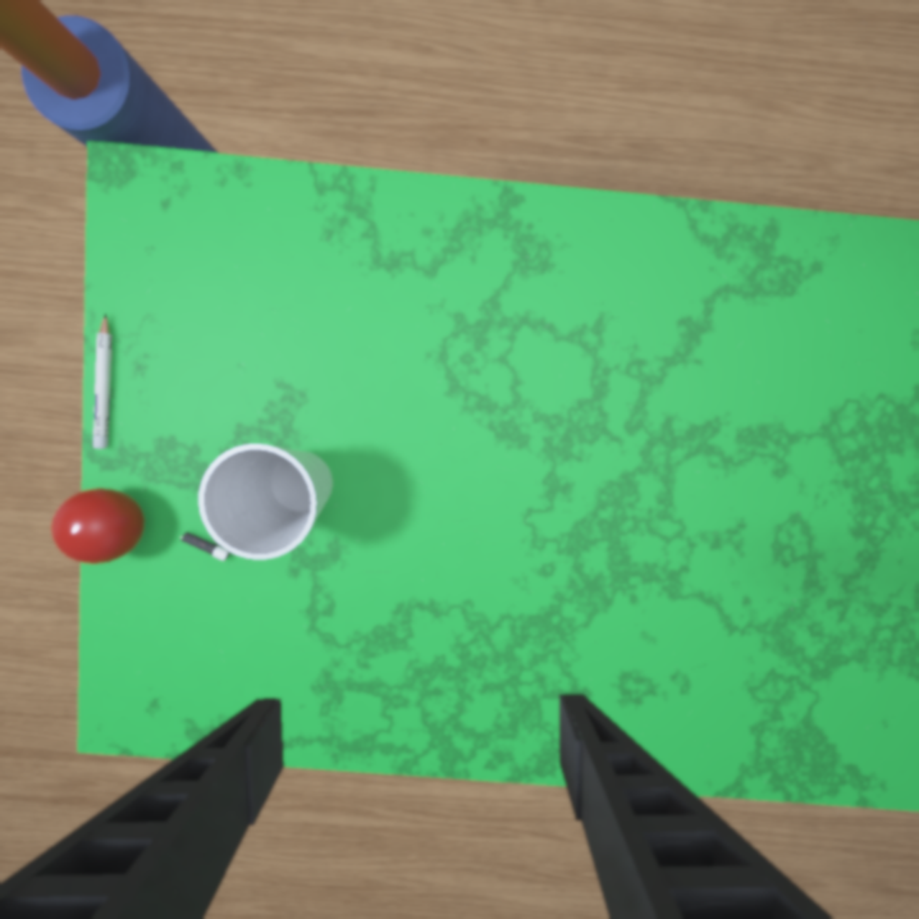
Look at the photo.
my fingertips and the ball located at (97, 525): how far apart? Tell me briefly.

Roughly 41.6 centimeters.

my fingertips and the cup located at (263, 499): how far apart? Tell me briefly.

Roughly 37.6 centimeters.

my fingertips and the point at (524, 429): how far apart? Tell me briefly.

Roughly 37.5 centimeters.

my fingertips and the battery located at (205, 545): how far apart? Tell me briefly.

Roughly 42.1 centimeters.

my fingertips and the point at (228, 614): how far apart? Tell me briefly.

Roughly 43.7 centimeters.

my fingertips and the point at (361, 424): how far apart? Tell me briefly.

Roughly 37.6 centimeters.

